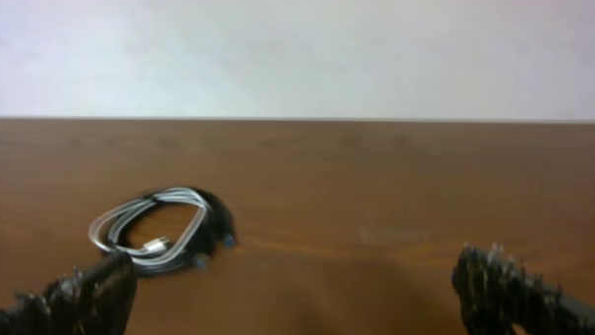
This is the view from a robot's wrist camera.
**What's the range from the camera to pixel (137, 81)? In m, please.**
approx. 0.627 meters

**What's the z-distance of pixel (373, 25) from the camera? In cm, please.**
approx. 52.4 centimeters

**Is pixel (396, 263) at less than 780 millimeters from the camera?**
yep

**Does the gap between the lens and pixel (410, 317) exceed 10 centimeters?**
yep

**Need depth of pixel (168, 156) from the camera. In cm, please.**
approx. 52.8 centimeters

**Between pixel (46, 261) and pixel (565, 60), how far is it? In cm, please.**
approx. 78.3 centimeters

